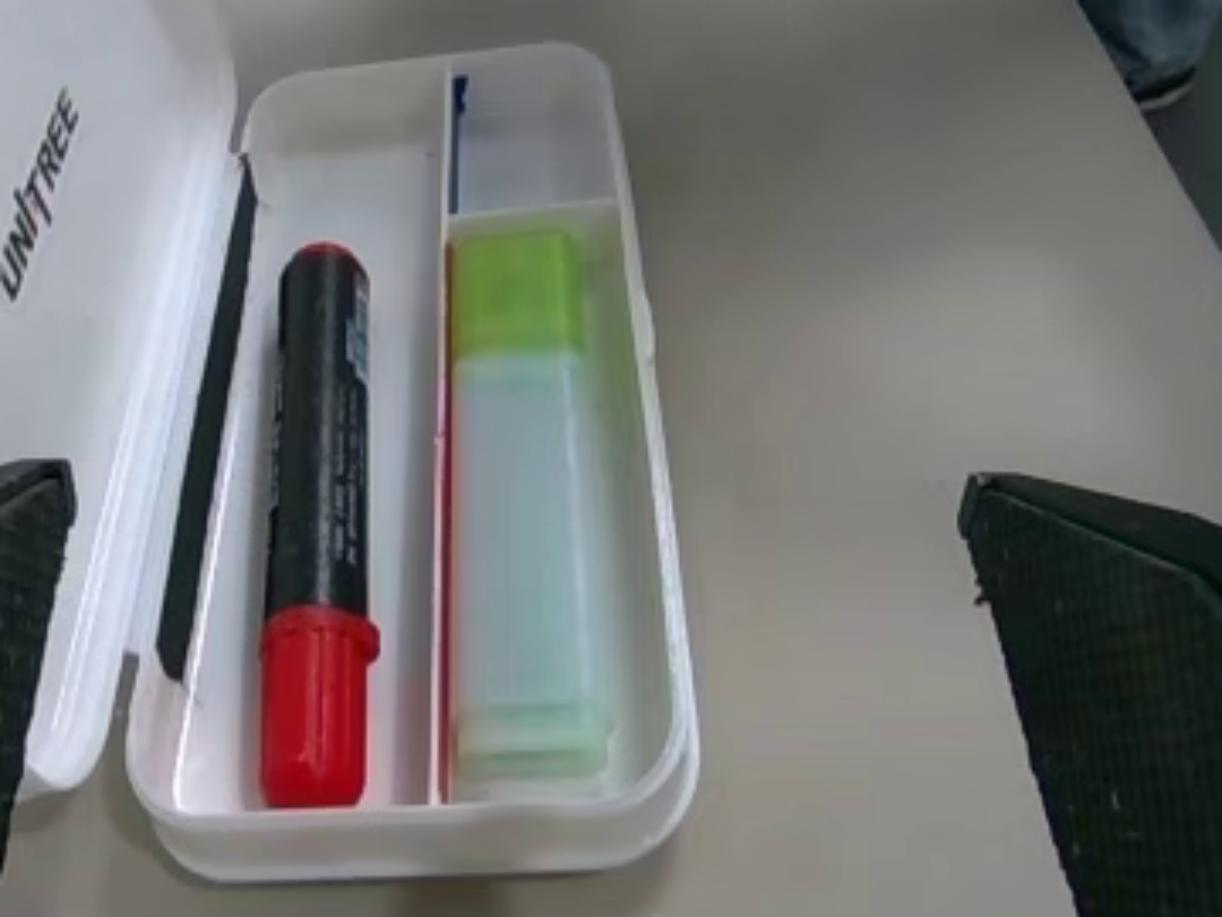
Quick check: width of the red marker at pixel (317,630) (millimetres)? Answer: roughly 16mm
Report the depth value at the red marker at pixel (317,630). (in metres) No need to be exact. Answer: roughly 0.21m
